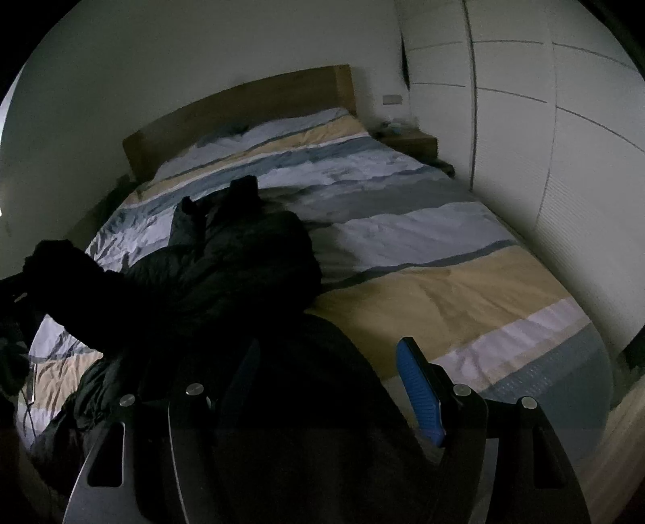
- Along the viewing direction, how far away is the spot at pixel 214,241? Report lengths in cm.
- 54.3 cm
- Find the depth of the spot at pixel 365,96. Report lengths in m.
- 1.562 m
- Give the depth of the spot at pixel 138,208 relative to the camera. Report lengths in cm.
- 112.0 cm
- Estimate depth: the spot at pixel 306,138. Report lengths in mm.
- 1322 mm
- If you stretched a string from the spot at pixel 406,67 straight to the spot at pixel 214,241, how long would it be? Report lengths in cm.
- 200.3 cm
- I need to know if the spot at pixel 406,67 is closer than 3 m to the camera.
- yep
